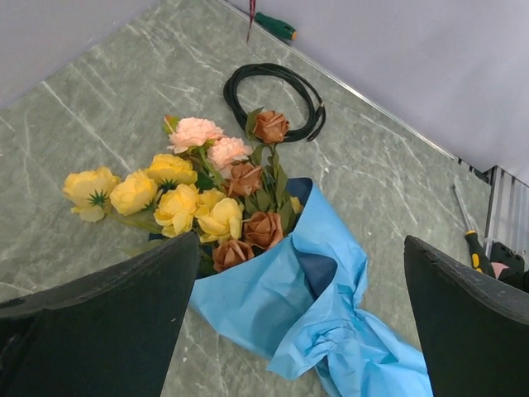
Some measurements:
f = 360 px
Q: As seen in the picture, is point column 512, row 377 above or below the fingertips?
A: Below
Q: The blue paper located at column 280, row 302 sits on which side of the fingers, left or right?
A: Left
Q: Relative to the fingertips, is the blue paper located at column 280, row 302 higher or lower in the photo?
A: Lower
